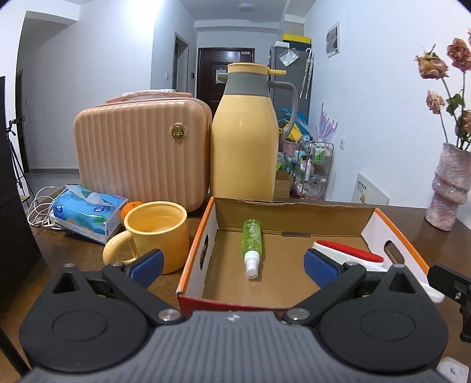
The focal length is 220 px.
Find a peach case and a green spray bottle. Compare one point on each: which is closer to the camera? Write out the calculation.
Peach case: pixel (141, 150), depth: about 39.0 cm
Green spray bottle: pixel (252, 240), depth: about 33.8 cm
Depths: 33.8 < 39.0
Answer: green spray bottle
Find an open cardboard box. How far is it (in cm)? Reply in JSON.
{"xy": [294, 212], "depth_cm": 39.3}
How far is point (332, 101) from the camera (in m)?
1.851
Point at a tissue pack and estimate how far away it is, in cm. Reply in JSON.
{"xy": [88, 212], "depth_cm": 32.5}
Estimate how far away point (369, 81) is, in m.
1.141
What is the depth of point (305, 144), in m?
2.081
